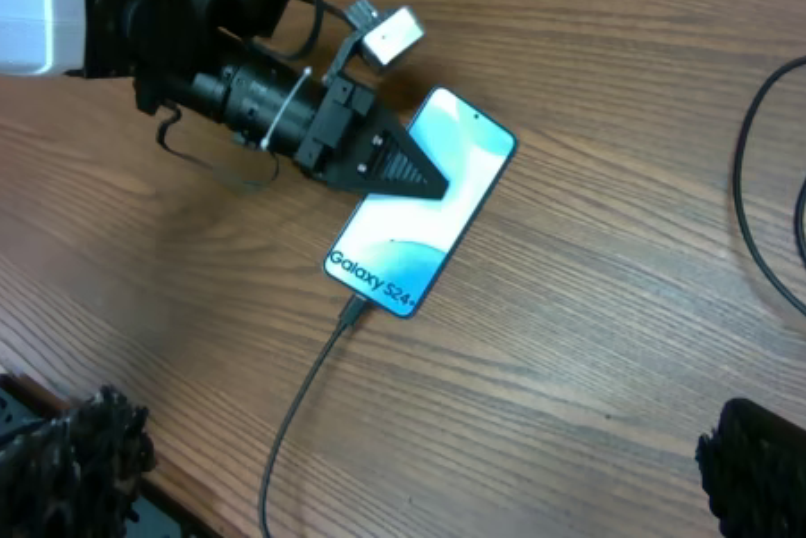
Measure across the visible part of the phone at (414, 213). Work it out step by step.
Actual size ≈ 16.1 cm
Edge pixels: (363, 296), (478, 111)
Size in the image = √((478 − 363)² + (296 − 111)²) = 218 px
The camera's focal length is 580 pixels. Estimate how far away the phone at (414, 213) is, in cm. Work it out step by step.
Depth = focal length × actual size / size in the image = 580 × 16.1 / 218 = 42.8 cm
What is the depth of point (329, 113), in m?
0.36
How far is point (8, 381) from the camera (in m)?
0.51
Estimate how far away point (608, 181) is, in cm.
41.1
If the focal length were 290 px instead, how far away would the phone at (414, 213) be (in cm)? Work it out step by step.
Depth = focal length × actual size / size in the image = 290 × 16.1 / 218 = 21.4 cm
